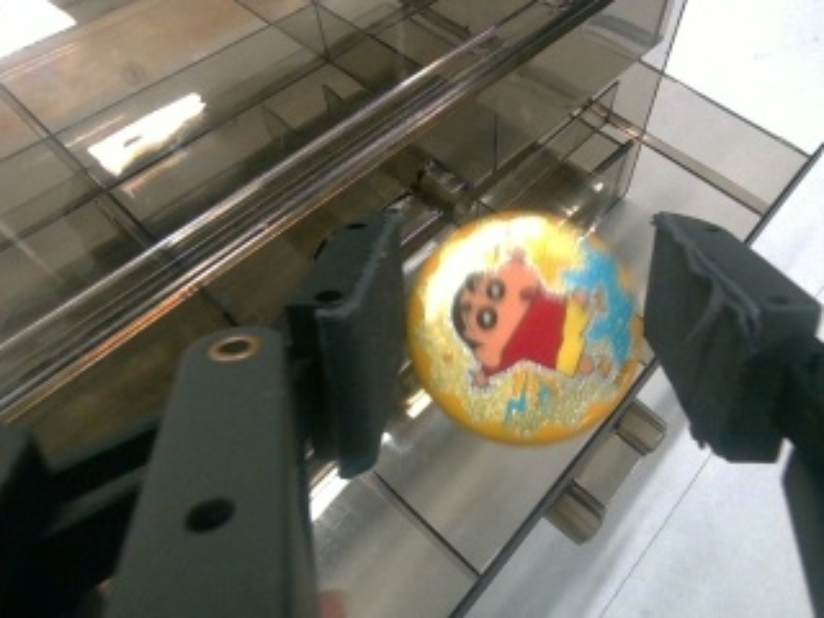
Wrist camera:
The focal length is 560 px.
**Question:** How wide is the round badge, for grasping purposes in cm?
**Answer:** 4.0 centimetres.

**Question:** how far away is the round badge from the camera in this shot
[cm]
**Answer:** 9.3 centimetres.

